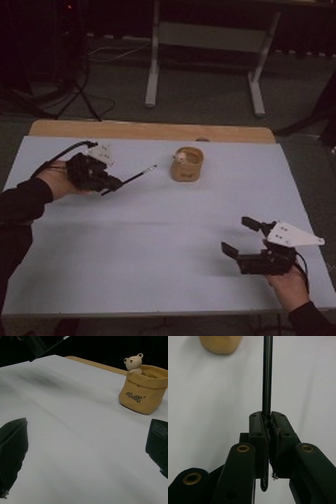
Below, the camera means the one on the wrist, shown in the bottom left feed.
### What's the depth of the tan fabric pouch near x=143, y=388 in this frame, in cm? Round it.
28 cm

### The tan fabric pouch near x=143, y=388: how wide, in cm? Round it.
7 cm

